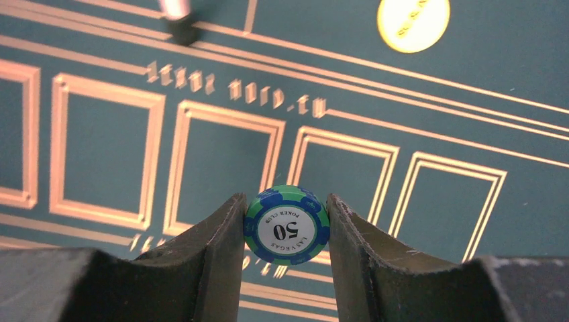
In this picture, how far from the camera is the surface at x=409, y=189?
23.3 centimeters

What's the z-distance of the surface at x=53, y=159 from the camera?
22.3 centimeters

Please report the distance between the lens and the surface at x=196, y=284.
6.7 centimeters

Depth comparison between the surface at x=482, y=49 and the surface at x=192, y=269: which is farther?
the surface at x=482, y=49

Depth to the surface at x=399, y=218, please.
23.9 centimeters

